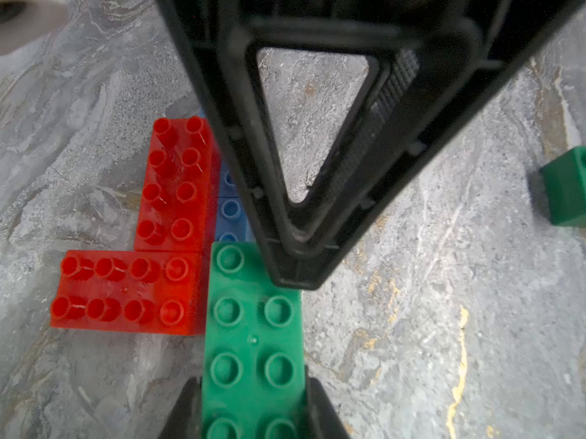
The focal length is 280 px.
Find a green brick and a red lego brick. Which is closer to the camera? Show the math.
Green brick: at (252, 383), depth ≈ 8.6 cm
Red lego brick: at (124, 291), depth ≈ 12.2 cm
Compare the depths: 8.6 < 12.2
Closer: green brick
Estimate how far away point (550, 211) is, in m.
0.144
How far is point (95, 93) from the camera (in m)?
0.200
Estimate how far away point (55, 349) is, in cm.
15.3
